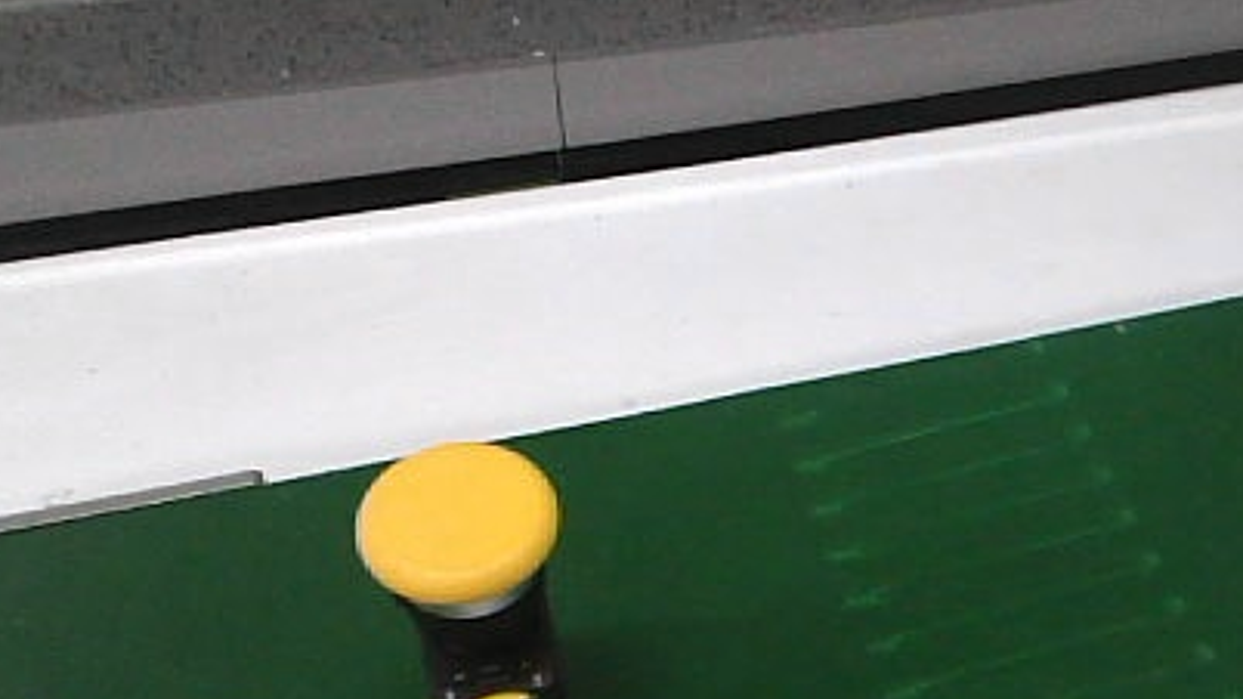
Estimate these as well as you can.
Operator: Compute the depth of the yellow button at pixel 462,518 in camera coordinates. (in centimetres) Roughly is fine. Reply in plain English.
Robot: The estimated depth of the yellow button at pixel 462,518 from the camera is 29 centimetres.
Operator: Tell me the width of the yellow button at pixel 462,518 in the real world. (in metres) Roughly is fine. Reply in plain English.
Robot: The real width of the yellow button at pixel 462,518 is roughly 0.04 metres.
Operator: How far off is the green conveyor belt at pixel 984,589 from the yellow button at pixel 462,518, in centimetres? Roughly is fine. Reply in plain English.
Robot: distance from the yellow button at pixel 462,518 to the green conveyor belt at pixel 984,589 is roughly 14 centimetres
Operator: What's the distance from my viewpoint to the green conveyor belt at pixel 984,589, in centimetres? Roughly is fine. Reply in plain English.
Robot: The distance from the camera to the green conveyor belt at pixel 984,589 is 37 centimetres.
